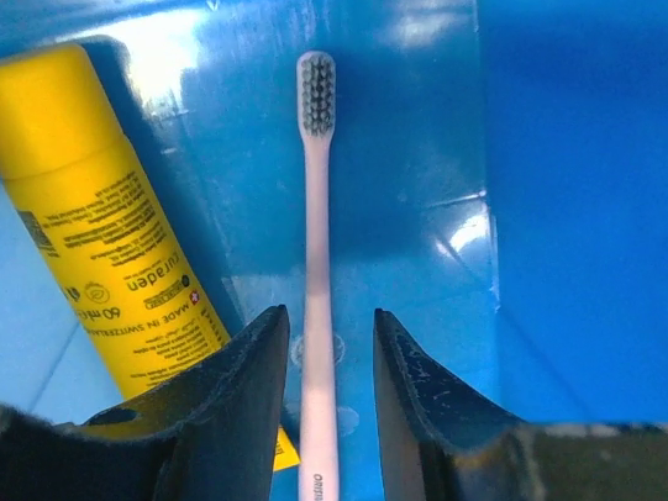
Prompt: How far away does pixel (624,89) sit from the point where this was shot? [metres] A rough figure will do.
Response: Roughly 0.10 m.

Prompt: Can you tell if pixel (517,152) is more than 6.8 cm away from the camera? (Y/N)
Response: Y.

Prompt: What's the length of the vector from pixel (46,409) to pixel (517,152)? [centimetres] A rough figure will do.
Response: Straight line: 17 cm.

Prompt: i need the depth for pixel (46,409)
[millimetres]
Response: Approximately 178 mm.

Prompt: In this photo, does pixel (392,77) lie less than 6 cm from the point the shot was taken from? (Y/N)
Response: N.

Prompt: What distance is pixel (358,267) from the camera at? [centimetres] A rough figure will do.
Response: It's roughly 17 cm from the lens.

